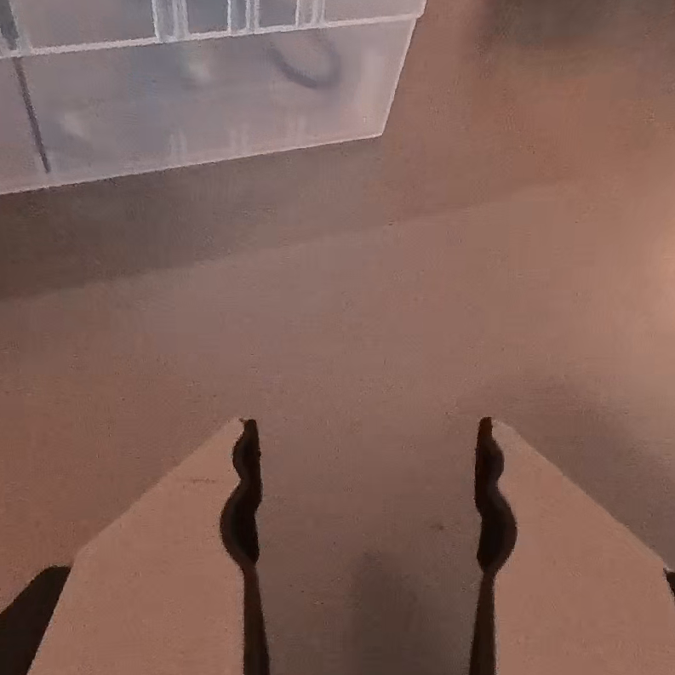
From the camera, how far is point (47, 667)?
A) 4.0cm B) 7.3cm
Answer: B
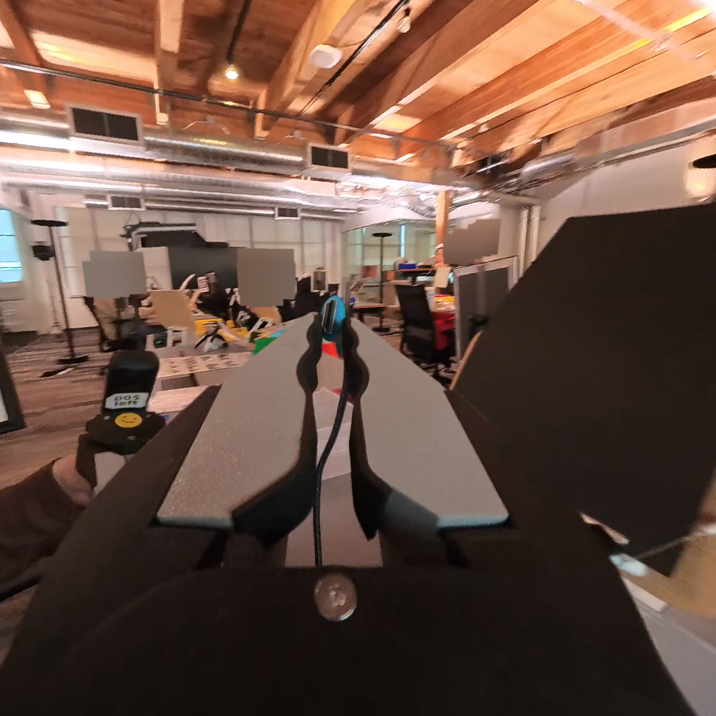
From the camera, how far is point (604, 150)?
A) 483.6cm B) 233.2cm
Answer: A
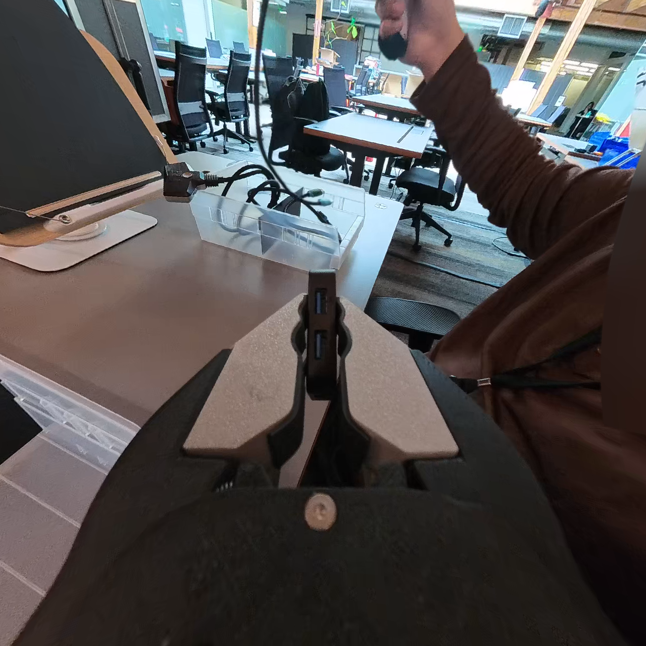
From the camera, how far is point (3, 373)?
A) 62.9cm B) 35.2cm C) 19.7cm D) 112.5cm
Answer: C
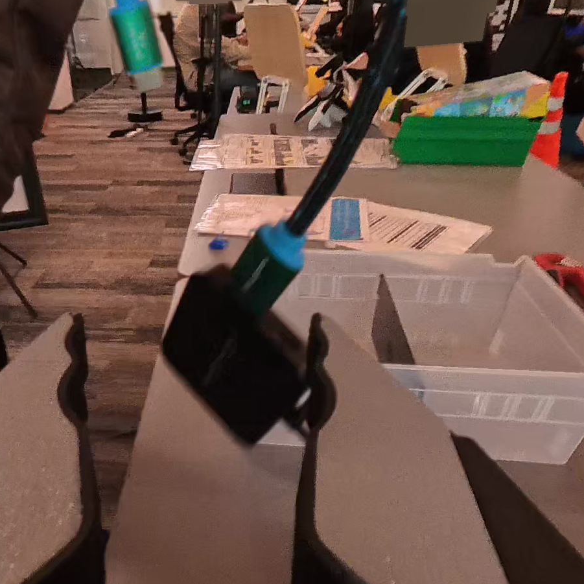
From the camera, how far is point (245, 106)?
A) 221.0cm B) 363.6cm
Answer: A
